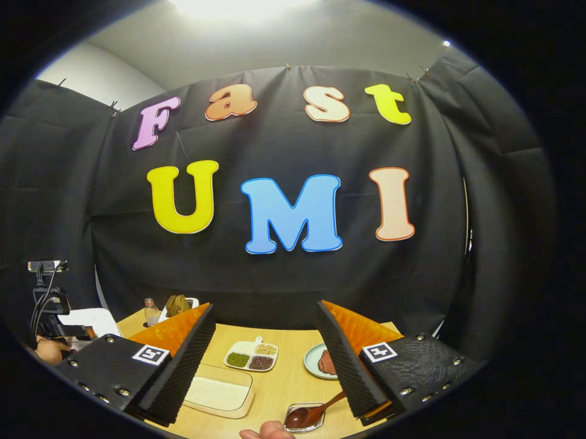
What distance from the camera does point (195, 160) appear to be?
672 mm

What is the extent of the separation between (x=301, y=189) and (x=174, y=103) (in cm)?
79.4

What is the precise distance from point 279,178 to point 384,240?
45.7 cm

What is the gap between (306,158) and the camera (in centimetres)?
67.0

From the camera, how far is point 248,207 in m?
0.670

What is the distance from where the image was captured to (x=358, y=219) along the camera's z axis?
2.180ft

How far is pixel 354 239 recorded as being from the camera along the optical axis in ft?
2.178

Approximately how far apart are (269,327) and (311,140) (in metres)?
0.834

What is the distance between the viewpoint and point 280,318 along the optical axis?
66.6 centimetres

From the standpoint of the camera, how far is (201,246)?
0.671 metres

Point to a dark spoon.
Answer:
[312,414]

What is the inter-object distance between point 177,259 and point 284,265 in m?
0.429

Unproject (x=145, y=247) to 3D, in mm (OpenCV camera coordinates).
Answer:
(-634, 141, 665)

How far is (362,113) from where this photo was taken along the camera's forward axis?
66.7 centimetres

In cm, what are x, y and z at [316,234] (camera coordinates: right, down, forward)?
(8.2, 5.8, 66.7)
